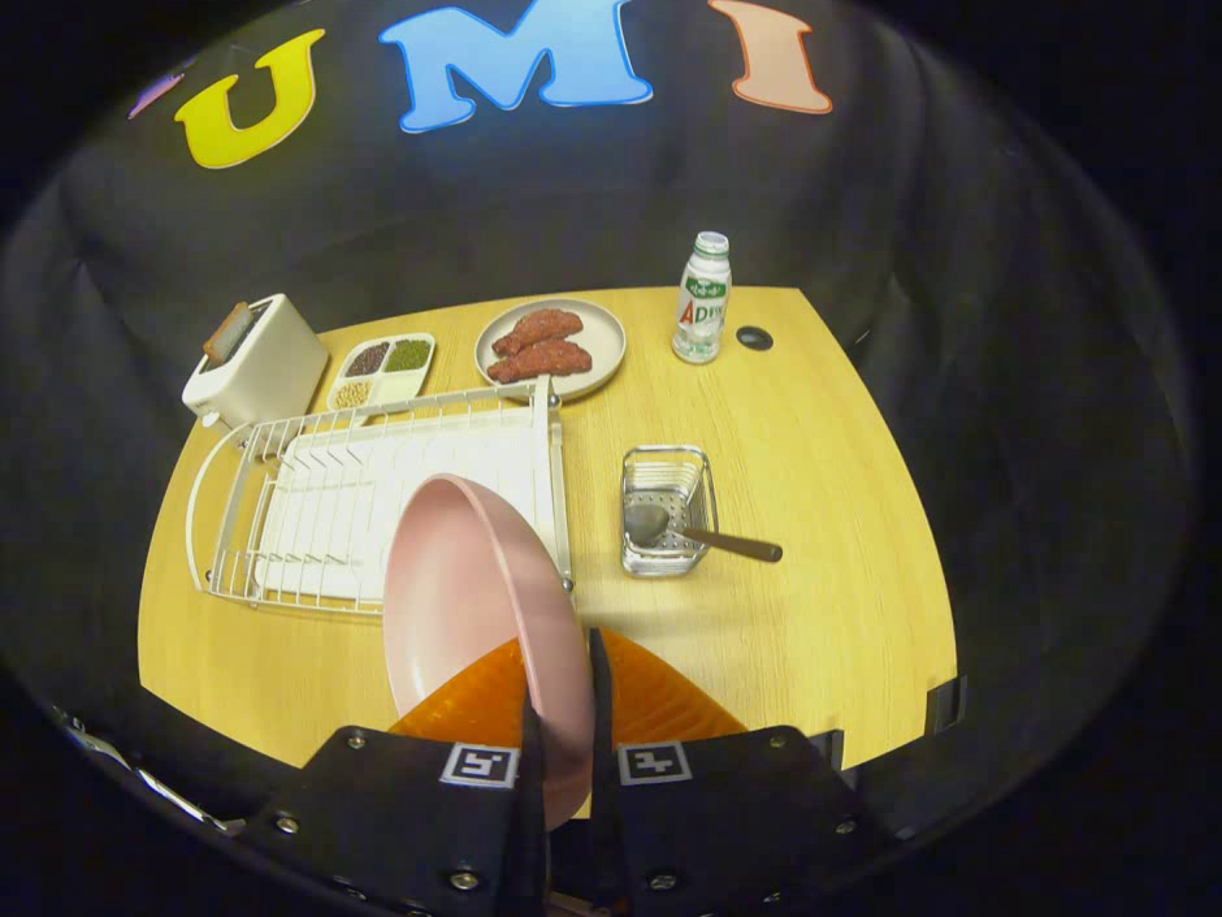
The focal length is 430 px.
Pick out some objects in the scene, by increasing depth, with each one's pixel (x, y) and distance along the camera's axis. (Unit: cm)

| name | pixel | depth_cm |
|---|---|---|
| spoon with brown handle | [645, 523] | 38.3 |
| bread slice | [224, 341] | 40.1 |
| white bottle | [705, 285] | 41.4 |
| white dish rack | [315, 504] | 44.9 |
| white toaster | [278, 364] | 47.4 |
| brown meat piece | [550, 357] | 52.9 |
| white divided tray | [386, 388] | 53.5 |
| round white plate | [602, 334] | 56.2 |
| brown meat piece | [538, 325] | 56.3 |

